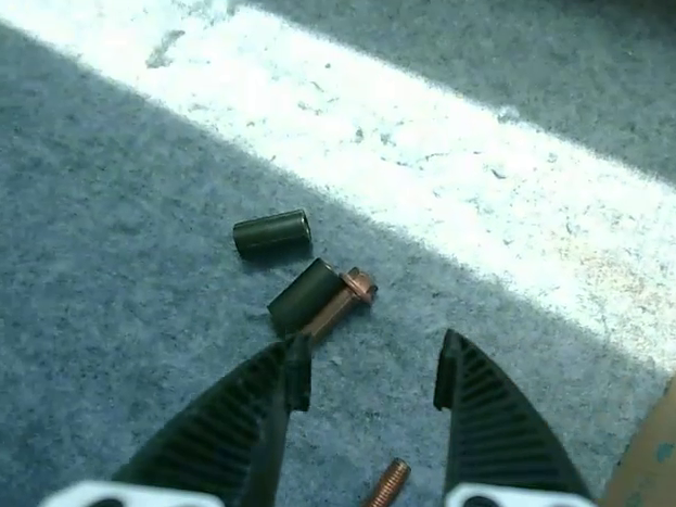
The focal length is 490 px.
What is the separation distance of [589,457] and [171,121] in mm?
261

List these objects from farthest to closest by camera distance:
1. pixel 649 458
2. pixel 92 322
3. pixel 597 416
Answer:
pixel 92 322 → pixel 597 416 → pixel 649 458

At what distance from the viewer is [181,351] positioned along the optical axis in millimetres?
238

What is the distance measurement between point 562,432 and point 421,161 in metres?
0.14

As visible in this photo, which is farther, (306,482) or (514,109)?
(514,109)

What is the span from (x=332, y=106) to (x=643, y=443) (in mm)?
213

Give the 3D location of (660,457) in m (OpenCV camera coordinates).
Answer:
(0.126, 0.080, 0.187)

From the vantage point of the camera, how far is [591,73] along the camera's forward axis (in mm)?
253

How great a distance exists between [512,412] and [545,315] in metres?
0.15

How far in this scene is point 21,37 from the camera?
285 millimetres

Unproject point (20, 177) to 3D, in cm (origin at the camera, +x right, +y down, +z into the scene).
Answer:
(-16.9, -4.0, 26.6)

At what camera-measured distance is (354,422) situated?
224 millimetres

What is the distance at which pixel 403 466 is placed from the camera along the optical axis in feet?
0.70

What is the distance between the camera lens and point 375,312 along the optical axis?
23.4 cm

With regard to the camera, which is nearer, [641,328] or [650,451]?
[650,451]

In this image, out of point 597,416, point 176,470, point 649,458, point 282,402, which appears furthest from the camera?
point 597,416

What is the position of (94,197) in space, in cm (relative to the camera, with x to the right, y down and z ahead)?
(-12.7, -2.9, 25.9)

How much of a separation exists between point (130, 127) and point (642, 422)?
0.947ft

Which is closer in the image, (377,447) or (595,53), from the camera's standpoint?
(377,447)

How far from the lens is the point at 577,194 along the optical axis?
0.24 metres

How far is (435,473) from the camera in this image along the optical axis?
217 millimetres

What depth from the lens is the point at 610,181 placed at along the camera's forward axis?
23.9 cm

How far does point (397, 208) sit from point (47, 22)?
0.756 feet
